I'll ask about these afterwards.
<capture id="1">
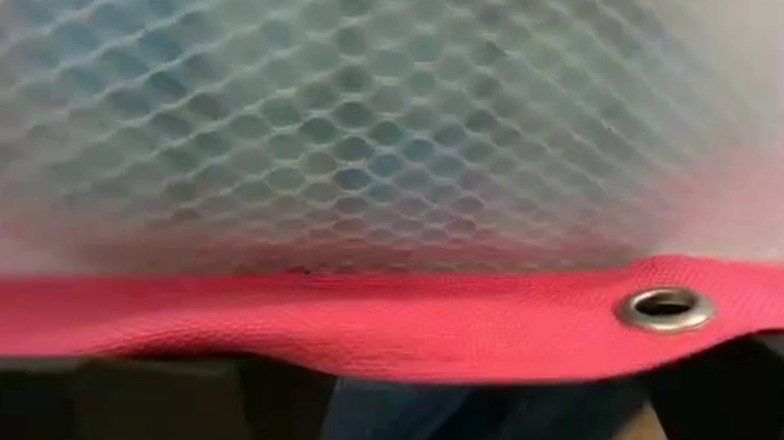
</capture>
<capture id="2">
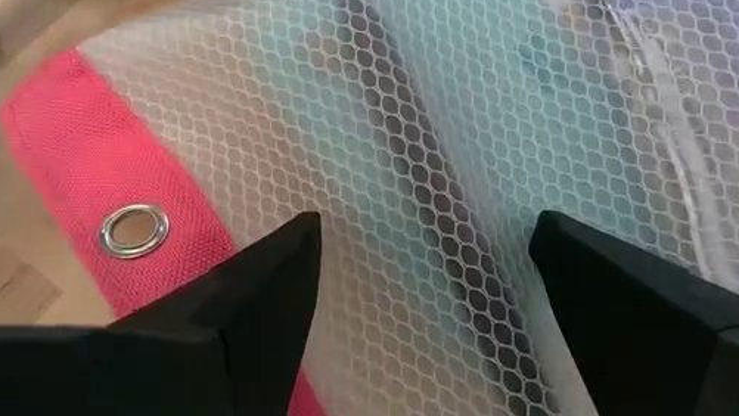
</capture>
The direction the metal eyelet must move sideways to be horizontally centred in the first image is left.
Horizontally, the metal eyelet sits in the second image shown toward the left.
